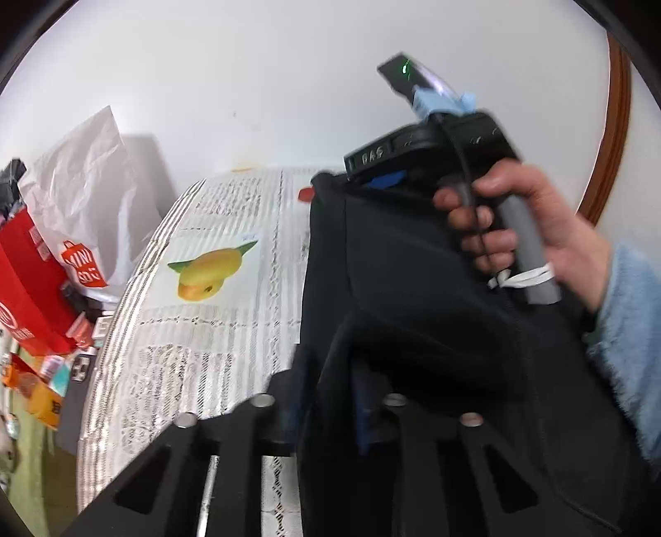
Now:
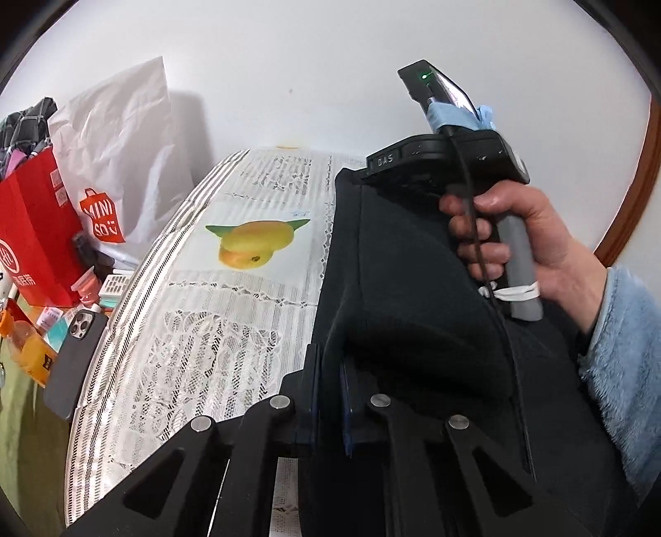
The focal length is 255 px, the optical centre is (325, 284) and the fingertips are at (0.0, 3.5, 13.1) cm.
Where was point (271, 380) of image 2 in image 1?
[229, 397]
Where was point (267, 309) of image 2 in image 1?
[222, 334]
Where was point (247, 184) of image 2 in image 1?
[203, 216]
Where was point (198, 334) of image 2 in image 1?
[166, 365]
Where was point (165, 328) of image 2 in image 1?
[140, 363]
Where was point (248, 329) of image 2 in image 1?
[207, 354]
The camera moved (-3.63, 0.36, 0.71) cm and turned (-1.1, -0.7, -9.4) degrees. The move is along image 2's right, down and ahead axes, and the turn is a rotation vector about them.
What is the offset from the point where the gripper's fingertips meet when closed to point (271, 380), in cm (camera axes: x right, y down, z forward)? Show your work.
In image 1: (229, 397)
Lens distortion: too large to triangulate
Estimated depth ≈ 12.6 cm
Right of the camera ≈ -2.9 cm
Down from the camera ≈ 5.1 cm
Offset = (right, down, depth) - fingertips = (-2.9, 5.1, 12.6) - (0.0, 3.5, 13.1) = (-2.9, 1.6, -0.5) cm
Between the fingers? maybe
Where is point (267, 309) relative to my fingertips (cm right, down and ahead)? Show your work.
In image 1: (222, 334)
Lens distortion: too large to triangulate
Estimated depth ≈ 15.4 cm
Right of the camera = (x - centre x) × depth / focal length = (267 - 325) × 15.4 / 255 = -3.5 cm
Down from the camera = (y - centre y) × depth / focal length = (309 - 284) × 15.4 / 255 = 1.5 cm
Offset = (right, down, depth) - fingertips = (-3.5, 1.5, 15.4) - (0.0, 3.5, 13.1) = (-3.5, -2.0, 2.3) cm
Between the fingers? no
